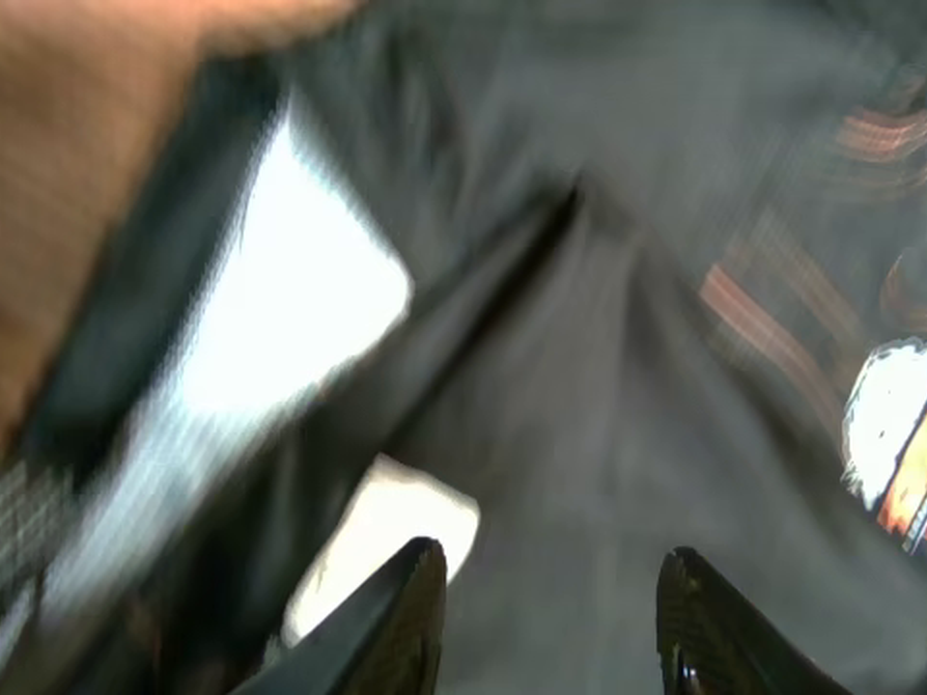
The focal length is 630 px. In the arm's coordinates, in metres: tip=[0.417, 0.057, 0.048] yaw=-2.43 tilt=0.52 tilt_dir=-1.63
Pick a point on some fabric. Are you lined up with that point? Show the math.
Fabric: pixel (775, 228)
Where the gripper would land: (463, 472)
Error right in the image ≈ 0.088 m
Error up in the image ≈ 0.060 m
Image right, in the arm's axes = (cos(yaw), sin(yaw)) = (cos(-2.43), sin(-2.43)) = (-0.757, -0.653)
Image up, in the arm's axes = (-sin(yaw), cos(yaw)) = (0.653, -0.757)
Move = error right * image right + error up * image up = 0.088 * (-0.757, -0.653) + 0.060 * (0.653, -0.757) = (-0.027, -0.103) m
Target = tip + move = (0.417, 0.057) + (-0.027, -0.103) = (0.390, -0.046) m
Length of the move = sqrt((-0.027)^2 + (-0.103)^2) = 0.106 m
Lined up (within 0.02 m)? 0.106 >= 0.02, so no
